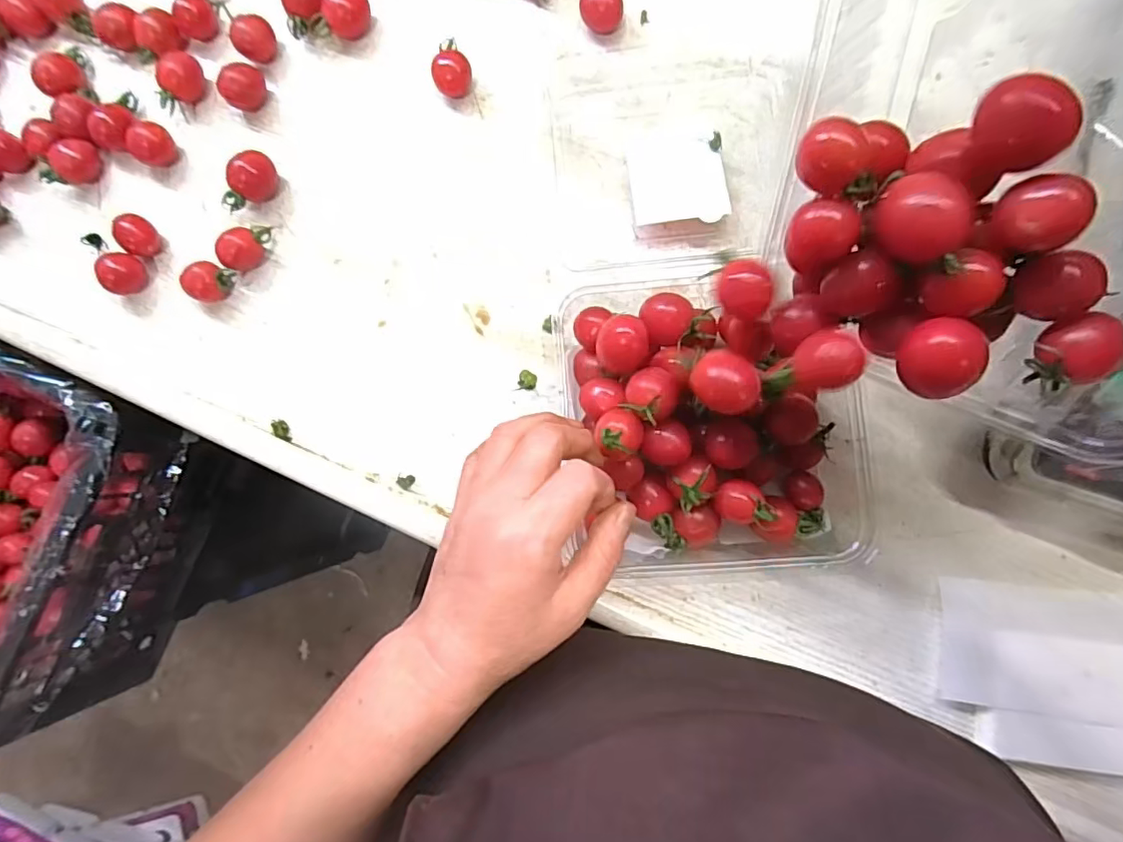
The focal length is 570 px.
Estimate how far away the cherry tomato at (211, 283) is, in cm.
39.9
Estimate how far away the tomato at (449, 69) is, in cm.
39.8
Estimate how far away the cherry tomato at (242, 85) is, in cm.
41.0
